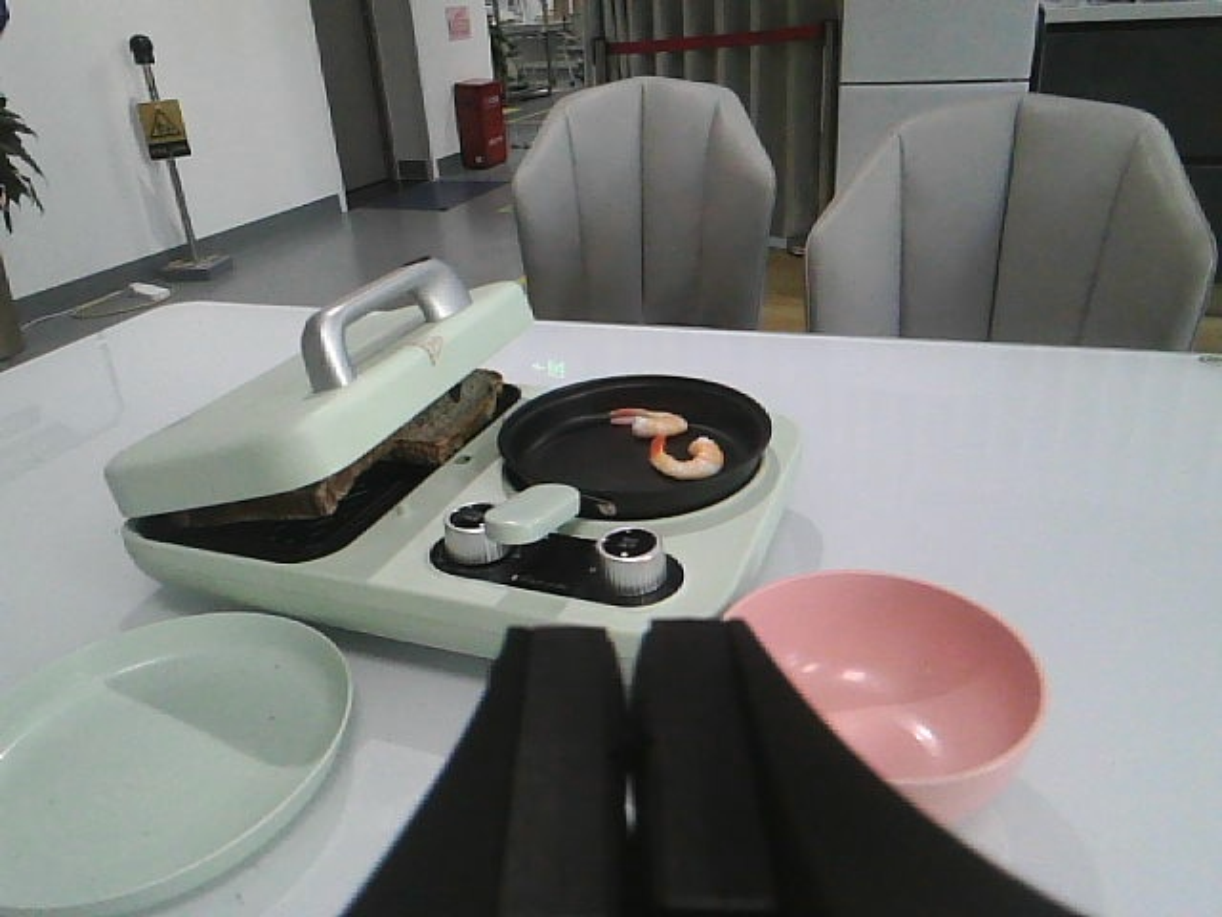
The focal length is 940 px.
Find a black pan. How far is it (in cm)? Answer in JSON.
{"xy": [558, 440], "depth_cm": 60.5}
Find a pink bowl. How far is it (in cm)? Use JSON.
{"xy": [919, 677], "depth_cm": 43.6}
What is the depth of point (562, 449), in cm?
59.2
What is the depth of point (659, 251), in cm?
184.2
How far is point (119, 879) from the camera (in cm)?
37.6
